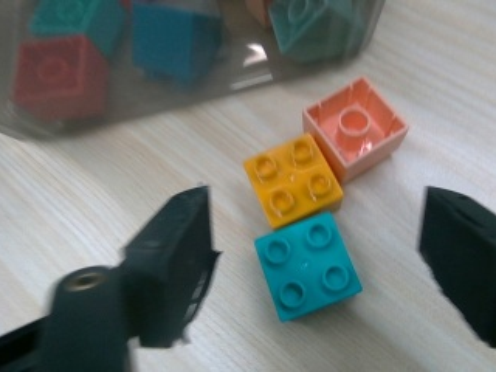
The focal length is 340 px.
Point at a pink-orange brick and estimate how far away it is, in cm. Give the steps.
Position in the image: (357, 129)
Opposite edges: (323, 149), (386, 105)
Apparent span = sqrt((386 - 323)**2 + (149 - 105)**2) = 77 px
Actual span ~ 3.3 cm
Distance = focal length * actual span / apparent span = 340 * 3.3 / 77 = 14.6 cm
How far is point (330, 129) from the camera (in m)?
0.14
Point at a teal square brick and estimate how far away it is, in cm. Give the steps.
Position in the image: (309, 273)
Opposite edges: (290, 225), (322, 306)
Apparent span = sqrt((322 - 290)**2 + (306 - 225)**2) = 87 px
Actual span ~ 3.1 cm
Distance = focal length * actual span / apparent span = 340 * 3.1 / 87 = 12.1 cm
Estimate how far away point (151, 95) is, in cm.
16.1
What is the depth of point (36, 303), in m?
0.15
